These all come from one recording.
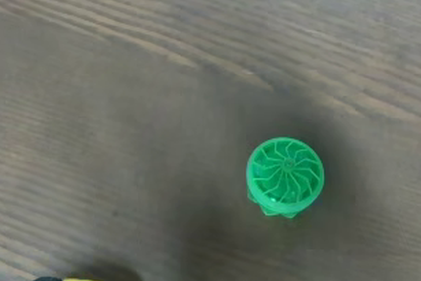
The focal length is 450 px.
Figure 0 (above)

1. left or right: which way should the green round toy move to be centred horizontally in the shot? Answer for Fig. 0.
Left.
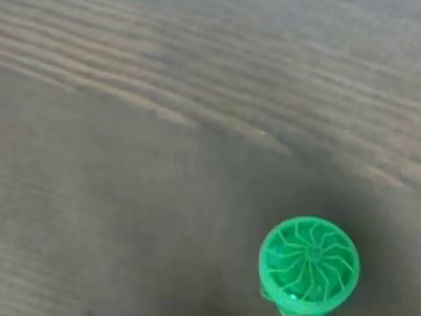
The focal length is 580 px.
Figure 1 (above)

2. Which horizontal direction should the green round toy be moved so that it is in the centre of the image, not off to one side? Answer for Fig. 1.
Left.
